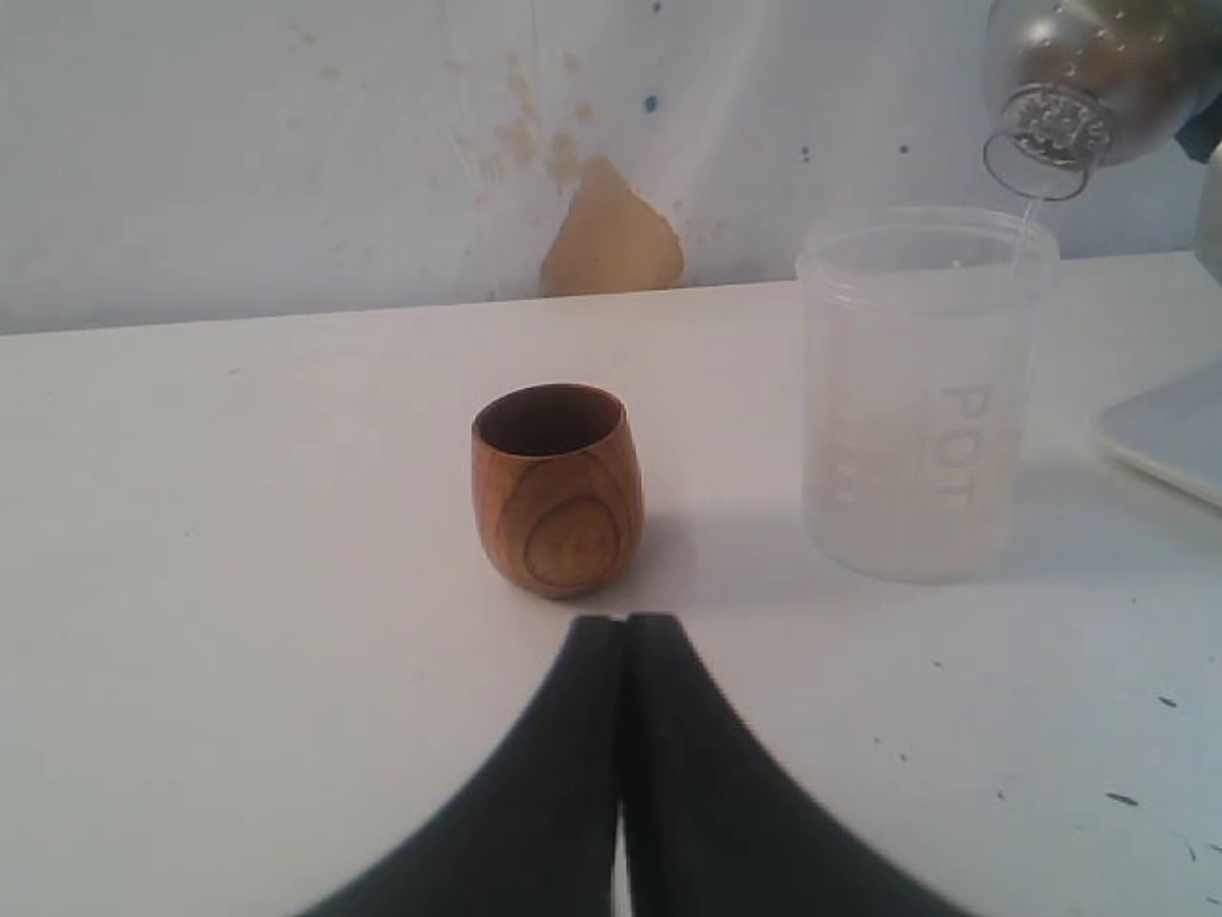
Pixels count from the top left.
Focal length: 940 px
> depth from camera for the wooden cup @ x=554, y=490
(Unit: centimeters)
37.3 centimeters
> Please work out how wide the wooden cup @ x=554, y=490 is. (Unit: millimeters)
69 millimeters
